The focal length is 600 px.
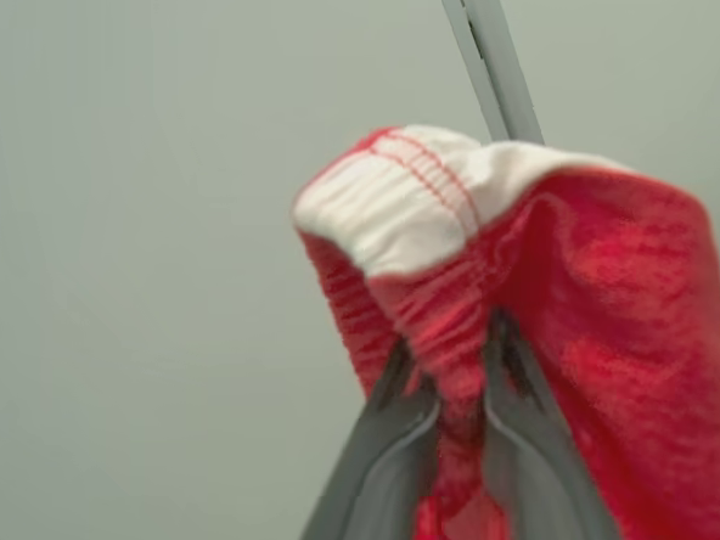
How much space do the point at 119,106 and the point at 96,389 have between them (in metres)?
0.219

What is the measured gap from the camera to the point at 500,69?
71.6cm

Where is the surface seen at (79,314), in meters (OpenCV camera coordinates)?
(-0.209, 0.034, 0.472)

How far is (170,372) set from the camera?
51.0cm

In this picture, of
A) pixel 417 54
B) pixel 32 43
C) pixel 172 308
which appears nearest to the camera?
pixel 32 43

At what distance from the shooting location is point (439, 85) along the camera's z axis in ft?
2.167

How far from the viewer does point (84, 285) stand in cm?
47.3

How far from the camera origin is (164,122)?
50.0 centimetres

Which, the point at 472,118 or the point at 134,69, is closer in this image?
the point at 134,69

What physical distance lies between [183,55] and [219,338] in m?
0.236

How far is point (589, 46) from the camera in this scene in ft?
2.603

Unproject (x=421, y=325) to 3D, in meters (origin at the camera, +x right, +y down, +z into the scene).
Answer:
(0.009, 0.008, 0.088)

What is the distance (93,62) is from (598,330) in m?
0.473

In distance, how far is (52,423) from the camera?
1.521 ft

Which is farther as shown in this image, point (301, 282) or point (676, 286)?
point (301, 282)

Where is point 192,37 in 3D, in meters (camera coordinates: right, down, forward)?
(-0.134, -0.190, 0.509)

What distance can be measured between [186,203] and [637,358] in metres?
0.467

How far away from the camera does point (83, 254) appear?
1.548ft

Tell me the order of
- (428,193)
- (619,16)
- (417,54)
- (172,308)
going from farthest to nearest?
1. (619,16)
2. (417,54)
3. (172,308)
4. (428,193)

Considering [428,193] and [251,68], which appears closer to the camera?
[428,193]

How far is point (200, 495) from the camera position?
52.4 centimetres

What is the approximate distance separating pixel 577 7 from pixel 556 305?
32.06 inches
